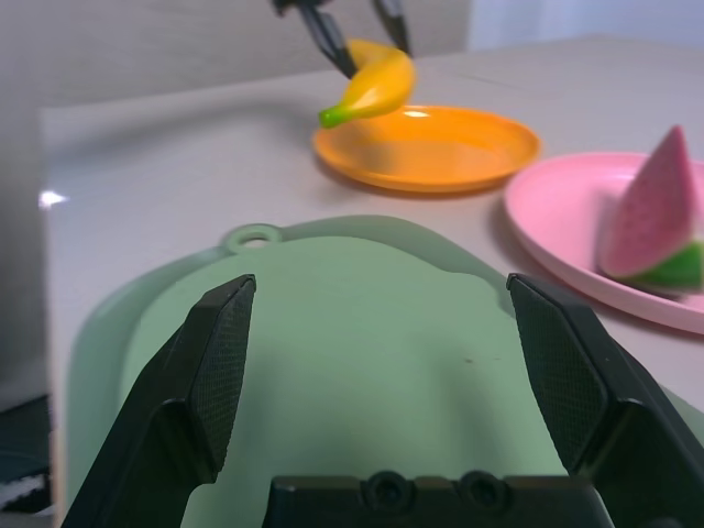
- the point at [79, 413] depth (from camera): 18 centimetres
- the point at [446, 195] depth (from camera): 33 centimetres
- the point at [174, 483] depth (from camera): 8 centimetres
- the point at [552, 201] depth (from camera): 29 centimetres
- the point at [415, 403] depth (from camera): 17 centimetres
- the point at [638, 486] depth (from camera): 7 centimetres
